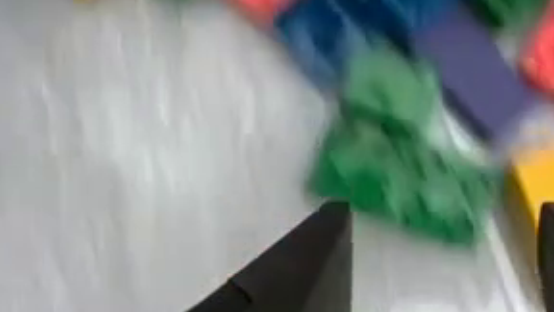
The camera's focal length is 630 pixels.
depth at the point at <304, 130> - 24.1 centimeters
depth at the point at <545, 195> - 20.0 centimeters
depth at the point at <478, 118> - 21.8 centimeters
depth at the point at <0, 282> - 24.9 centimeters
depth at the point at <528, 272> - 22.7 centimeters
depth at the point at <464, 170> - 21.2 centimeters
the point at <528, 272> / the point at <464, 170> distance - 5.1 centimeters
